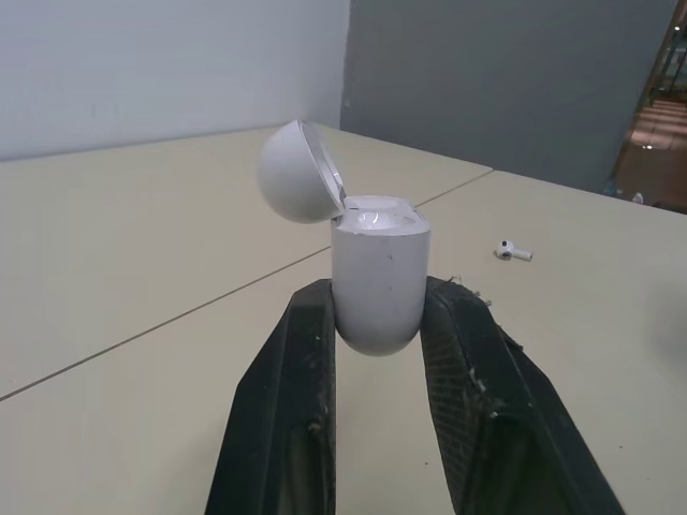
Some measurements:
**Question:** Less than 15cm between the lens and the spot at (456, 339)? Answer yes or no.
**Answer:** Yes

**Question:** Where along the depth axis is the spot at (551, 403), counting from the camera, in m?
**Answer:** From the lens, the spot at (551, 403) is about 0.061m away.

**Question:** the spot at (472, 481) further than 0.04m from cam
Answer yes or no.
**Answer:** Yes

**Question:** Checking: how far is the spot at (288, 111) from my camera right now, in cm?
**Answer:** The distance between the lens and the spot at (288, 111) is 82.1cm.

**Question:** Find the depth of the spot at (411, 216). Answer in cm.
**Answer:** Relative to the camera, the spot at (411, 216) sits at a depth of 8.5cm.

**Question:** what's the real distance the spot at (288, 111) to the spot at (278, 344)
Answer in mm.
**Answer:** Straight-line distance, the spot at (288, 111) to the spot at (278, 344): 814mm.

